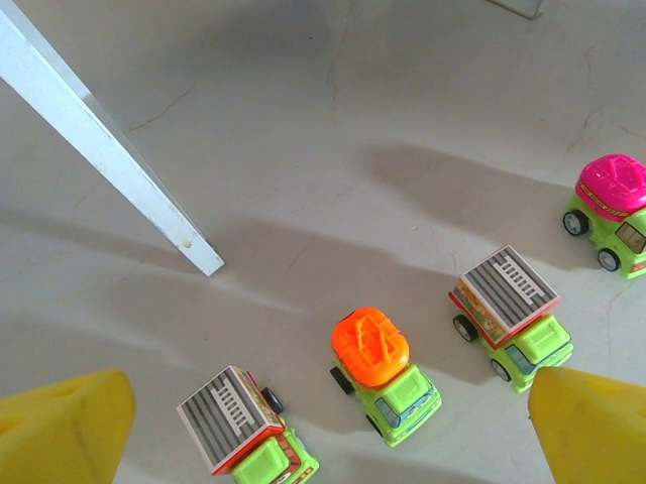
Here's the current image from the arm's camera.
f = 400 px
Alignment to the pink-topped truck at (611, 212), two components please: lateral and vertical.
The end effector points straight at the pink-topped truck at (611, 212) after shifting 4.9 inches right and 0.3 inches up.
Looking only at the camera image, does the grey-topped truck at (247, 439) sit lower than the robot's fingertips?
Yes.
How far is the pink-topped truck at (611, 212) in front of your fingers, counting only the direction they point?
For the fingertips to be even with the pink-topped truck at (611, 212), the arm must advance 3.7 inches.
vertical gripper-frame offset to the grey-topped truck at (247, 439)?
In the wrist camera image, the vertical offset of the grey-topped truck at (247, 439) from the gripper's pointing line is 2.1 inches down.
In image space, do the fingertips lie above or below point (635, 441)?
The fingertips appear above point (635, 441) in the photo.
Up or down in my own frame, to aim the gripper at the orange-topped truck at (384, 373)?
In the tool frame, the vertical direction toward the orange-topped truck at (384, 373) is down.
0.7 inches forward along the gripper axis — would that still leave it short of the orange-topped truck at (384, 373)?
Yes.
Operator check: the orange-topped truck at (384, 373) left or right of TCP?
Relative to the gripper, the orange-topped truck at (384, 373) is on the right.
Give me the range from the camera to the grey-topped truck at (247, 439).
Measured from the camera, the grey-topped truck at (247, 439) is 5.6 inches away.
